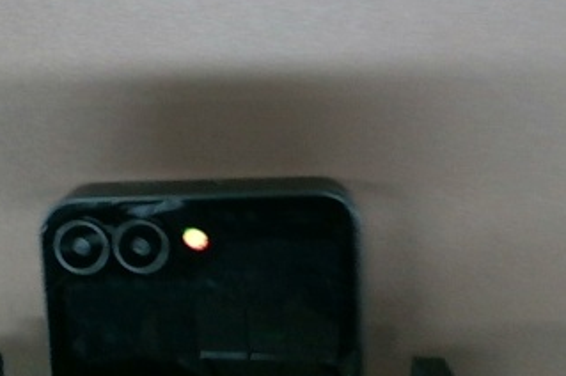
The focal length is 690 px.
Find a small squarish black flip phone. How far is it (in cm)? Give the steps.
Pixel: (204, 364)
Edges: (50, 358), (363, 353)
Size in pixels = √((363 - 50)² + (358 - 353)²) = 313 px
Physical size ≈ 6.7 cm
Distance from the camera = focal length · physical size / size in pixels = 690 · 6.7 / 313 = 14.8 cm
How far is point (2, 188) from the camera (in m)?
0.166
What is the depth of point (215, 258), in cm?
14.3
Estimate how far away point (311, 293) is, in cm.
14.3
